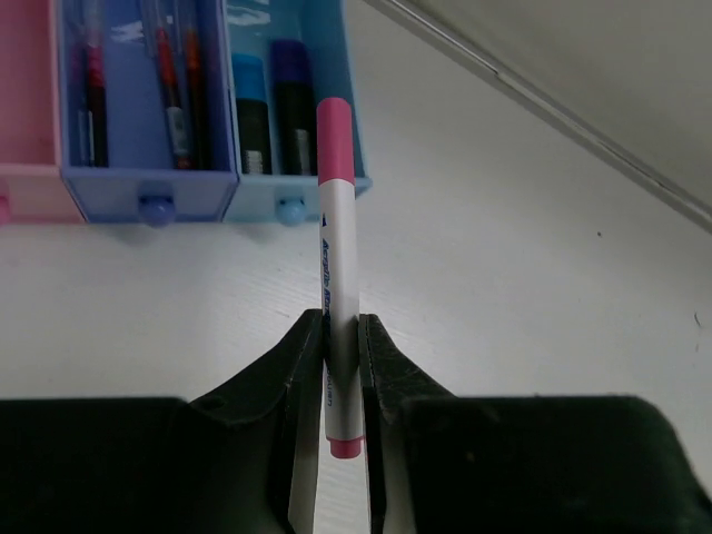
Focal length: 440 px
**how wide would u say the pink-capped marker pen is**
1.2 centimetres

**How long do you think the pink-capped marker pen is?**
12.1 centimetres

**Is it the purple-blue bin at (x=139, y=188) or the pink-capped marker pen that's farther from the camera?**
the purple-blue bin

